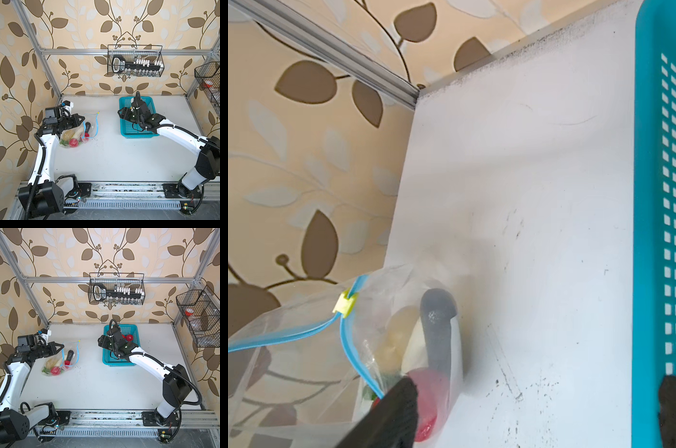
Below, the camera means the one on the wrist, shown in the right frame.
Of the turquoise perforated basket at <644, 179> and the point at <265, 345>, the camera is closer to the turquoise perforated basket at <644, 179>.
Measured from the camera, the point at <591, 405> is 11.1 in away.
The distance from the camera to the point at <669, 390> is 2.8 in.
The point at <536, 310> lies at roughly 14.0 in from the camera.
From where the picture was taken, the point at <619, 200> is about 11.8 in away.
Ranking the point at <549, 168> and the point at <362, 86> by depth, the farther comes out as the point at <362, 86>.
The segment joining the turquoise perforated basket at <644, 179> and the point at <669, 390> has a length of 5.8 in.
